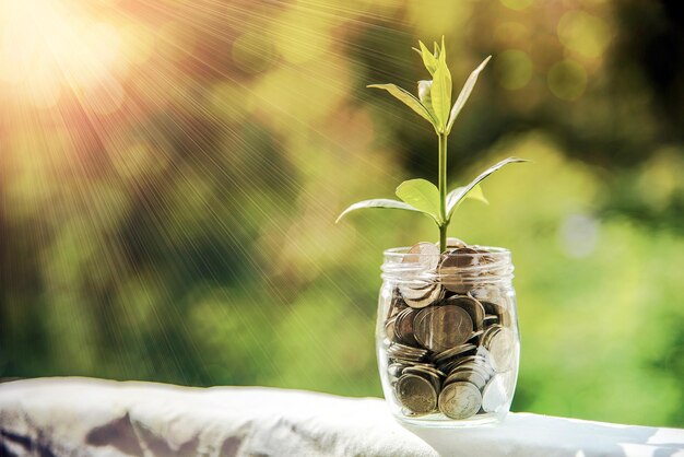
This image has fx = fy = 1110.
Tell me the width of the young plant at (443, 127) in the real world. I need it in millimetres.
77 millimetres
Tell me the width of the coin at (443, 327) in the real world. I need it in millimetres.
25 millimetres
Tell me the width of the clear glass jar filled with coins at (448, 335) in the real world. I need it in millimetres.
61 millimetres
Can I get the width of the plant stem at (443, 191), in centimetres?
0.3 centimetres
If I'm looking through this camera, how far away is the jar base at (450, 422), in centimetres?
48.2 centimetres
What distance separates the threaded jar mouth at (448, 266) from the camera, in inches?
18.8 inches
